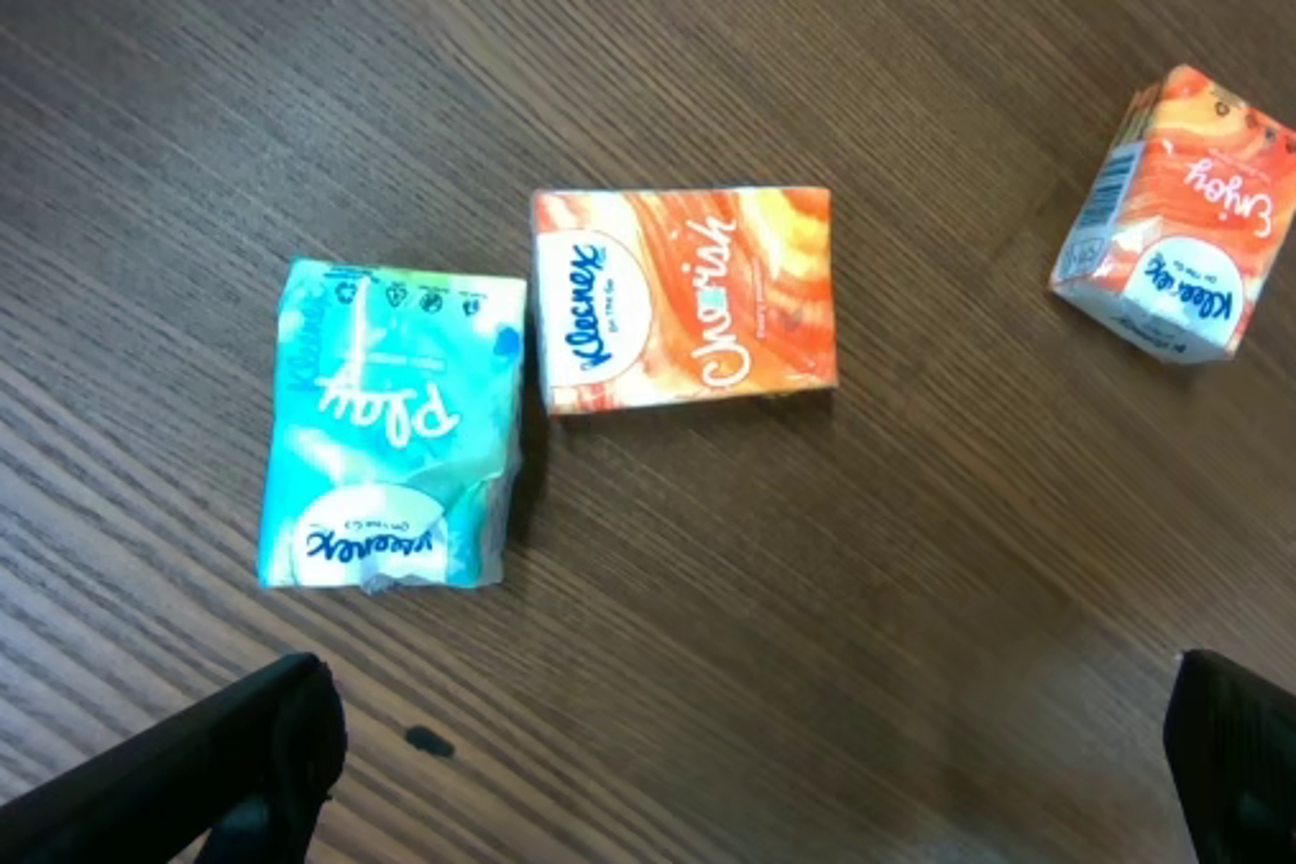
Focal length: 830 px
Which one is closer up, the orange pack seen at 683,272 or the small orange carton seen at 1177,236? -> orange pack
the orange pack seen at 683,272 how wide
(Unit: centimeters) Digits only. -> 4.9
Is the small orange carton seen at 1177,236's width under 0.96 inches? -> no
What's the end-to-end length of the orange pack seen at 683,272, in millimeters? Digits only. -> 70
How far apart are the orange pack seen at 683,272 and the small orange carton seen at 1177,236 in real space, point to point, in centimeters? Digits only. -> 14.3
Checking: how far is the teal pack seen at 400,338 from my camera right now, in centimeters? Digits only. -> 17.4
